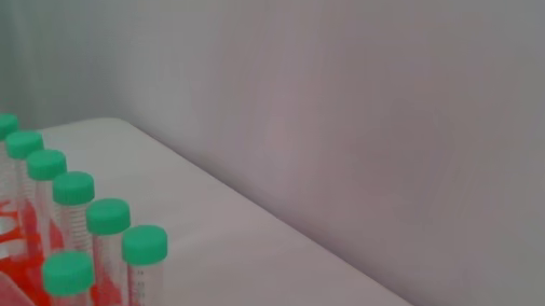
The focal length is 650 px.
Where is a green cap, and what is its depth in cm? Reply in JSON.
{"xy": [145, 242], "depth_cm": 40.0}
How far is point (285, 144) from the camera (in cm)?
60.6
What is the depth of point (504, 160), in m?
0.45
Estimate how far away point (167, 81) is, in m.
0.71
